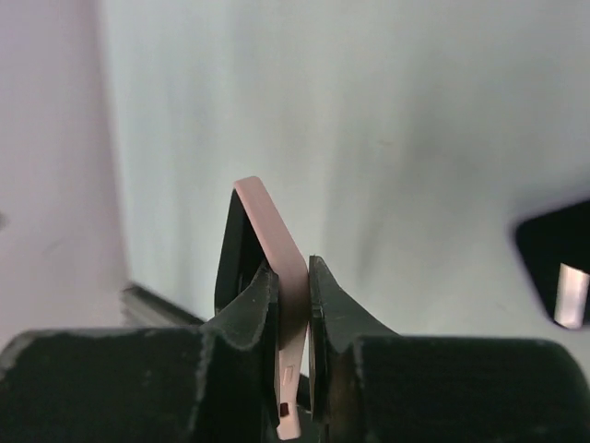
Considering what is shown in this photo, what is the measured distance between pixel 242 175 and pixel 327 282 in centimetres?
32.2

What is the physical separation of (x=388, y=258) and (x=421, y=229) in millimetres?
40

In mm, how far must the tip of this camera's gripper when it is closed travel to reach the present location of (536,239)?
157

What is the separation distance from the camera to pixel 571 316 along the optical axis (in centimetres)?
20.7

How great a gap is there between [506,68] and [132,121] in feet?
1.85

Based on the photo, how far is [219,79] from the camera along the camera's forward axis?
417mm

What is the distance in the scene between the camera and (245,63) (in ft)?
1.25

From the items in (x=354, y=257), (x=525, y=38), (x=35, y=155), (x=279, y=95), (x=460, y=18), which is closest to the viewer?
(x=525, y=38)

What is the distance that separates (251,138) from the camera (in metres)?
0.40

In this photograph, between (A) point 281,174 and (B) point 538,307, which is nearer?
(B) point 538,307

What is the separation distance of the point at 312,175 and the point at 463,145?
0.458ft

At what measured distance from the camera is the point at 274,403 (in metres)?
0.09

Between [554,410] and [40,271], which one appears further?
[40,271]

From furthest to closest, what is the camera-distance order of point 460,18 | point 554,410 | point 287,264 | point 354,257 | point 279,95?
point 279,95 > point 354,257 > point 460,18 > point 287,264 > point 554,410

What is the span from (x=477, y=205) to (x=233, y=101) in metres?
0.28

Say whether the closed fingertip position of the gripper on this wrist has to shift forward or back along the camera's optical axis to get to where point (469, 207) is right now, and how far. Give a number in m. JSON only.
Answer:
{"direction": "forward", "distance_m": 0.098}

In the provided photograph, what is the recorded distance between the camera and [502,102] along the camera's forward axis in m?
0.22

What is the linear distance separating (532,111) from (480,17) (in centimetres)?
6.8

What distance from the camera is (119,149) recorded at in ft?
2.16

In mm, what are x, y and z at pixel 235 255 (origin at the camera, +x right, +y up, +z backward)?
(-28, -14, -158)

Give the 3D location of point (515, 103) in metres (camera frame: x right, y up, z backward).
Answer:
(0.133, 0.073, -0.218)

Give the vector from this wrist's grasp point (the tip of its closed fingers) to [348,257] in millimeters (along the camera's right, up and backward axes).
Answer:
(46, -14, -178)

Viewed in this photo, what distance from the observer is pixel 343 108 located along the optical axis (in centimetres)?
30.6

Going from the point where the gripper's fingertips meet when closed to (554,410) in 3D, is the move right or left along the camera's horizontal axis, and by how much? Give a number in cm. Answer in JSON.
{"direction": "right", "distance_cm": 2.2}

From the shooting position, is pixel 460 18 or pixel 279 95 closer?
pixel 460 18

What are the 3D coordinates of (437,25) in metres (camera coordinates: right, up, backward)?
(0.094, 0.135, -0.242)

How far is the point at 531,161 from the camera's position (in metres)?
0.22
